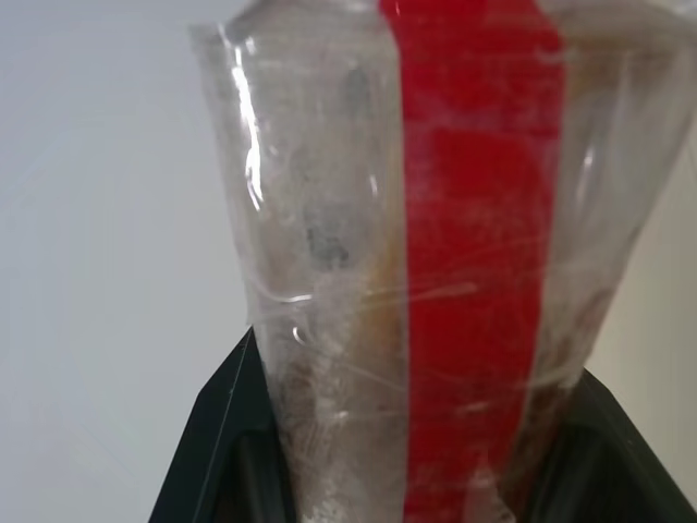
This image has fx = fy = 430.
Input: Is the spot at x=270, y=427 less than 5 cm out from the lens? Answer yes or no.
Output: No
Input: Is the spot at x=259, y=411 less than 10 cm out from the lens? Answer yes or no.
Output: Yes
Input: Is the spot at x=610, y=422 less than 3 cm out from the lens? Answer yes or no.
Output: No
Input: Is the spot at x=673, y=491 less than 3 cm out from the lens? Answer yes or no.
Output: No
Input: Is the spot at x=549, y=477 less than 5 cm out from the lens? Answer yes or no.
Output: No
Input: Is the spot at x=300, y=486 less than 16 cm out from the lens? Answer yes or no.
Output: Yes
